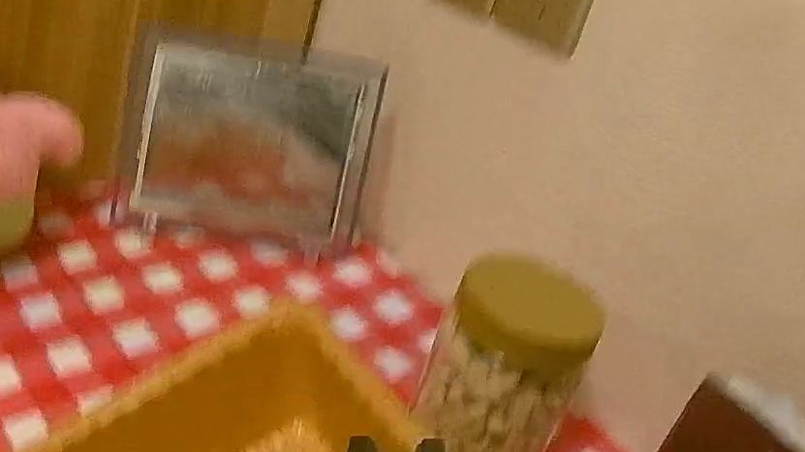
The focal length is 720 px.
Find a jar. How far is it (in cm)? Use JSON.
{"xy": [517, 334], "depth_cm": 39.2}
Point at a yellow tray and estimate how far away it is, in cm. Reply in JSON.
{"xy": [270, 400], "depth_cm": 38.6}
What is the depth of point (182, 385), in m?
0.35
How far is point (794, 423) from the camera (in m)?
0.34
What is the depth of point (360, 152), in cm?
61.8
